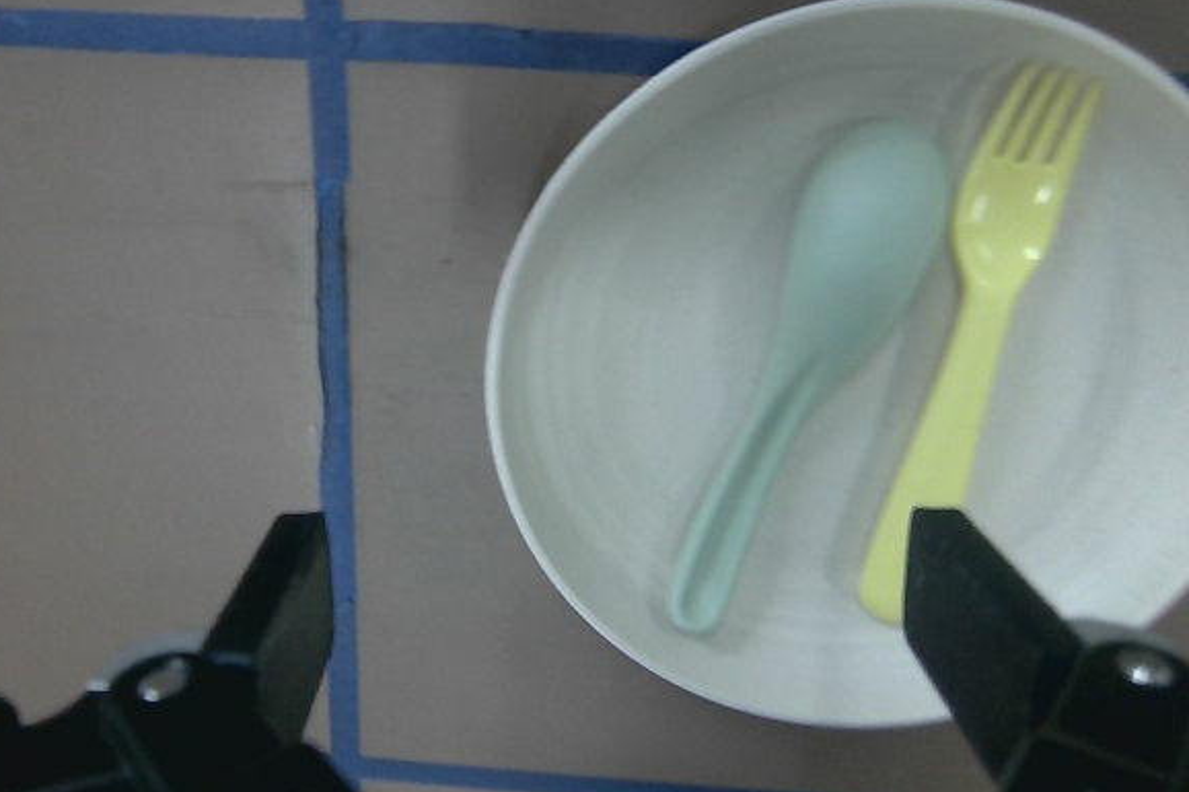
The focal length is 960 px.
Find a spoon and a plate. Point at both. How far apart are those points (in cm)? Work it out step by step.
Spoon: at (875, 200), depth ≈ 25.1 cm
Plate: at (642, 274), depth ≈ 26.1 cm
Difference across the image ≈ 6.2 cm
Depth difference = 26.1 − 25.1 = 1.0 cm
Distance = √(difference across the image² + depth difference²) = √(6.2² + 1.0²) = 6.3 cm
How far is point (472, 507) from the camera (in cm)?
28.8
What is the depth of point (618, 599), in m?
0.273
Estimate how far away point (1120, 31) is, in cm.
23.7
